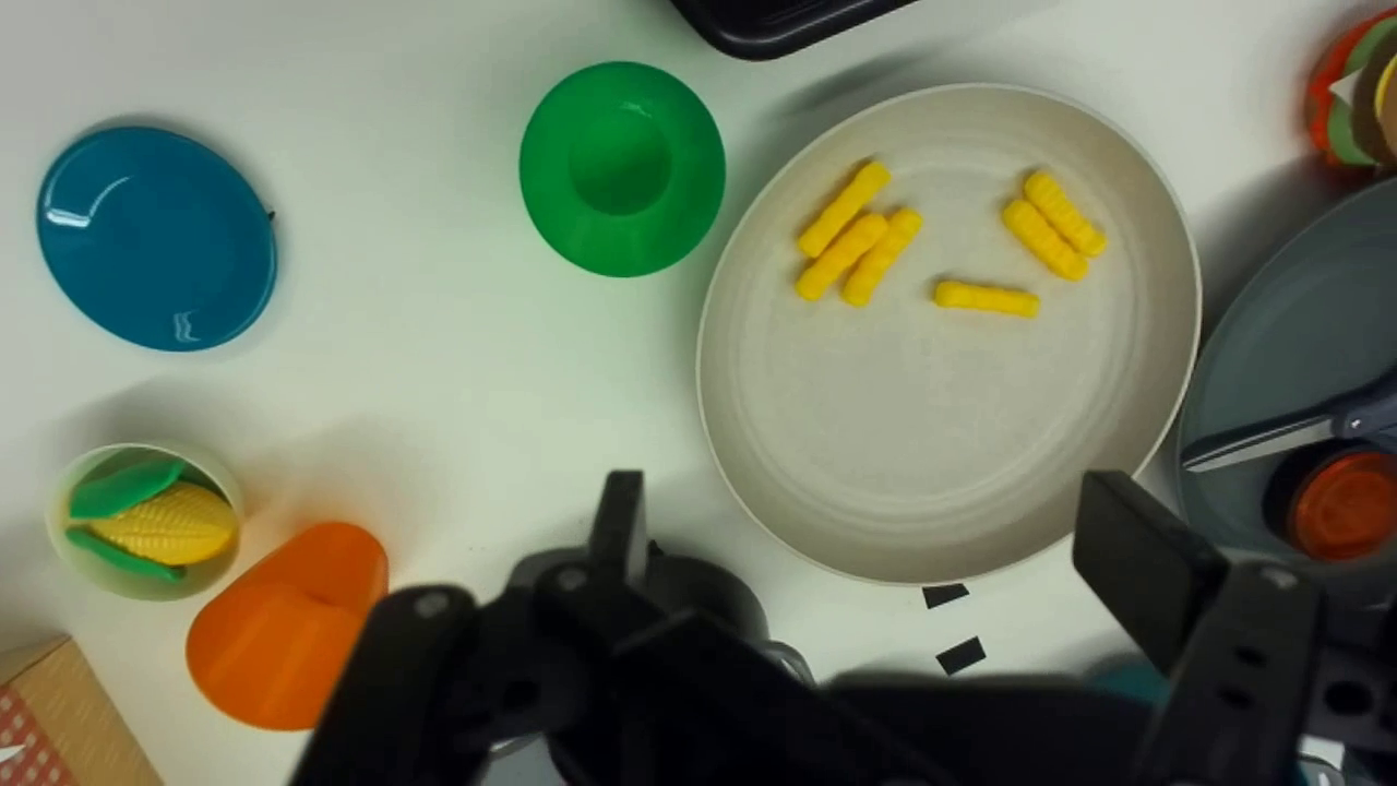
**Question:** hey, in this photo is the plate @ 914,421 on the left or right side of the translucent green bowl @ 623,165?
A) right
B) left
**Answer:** A

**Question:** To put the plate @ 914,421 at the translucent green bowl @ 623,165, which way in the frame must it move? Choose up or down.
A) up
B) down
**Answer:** A

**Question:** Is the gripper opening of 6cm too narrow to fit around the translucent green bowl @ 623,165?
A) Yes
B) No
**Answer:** A

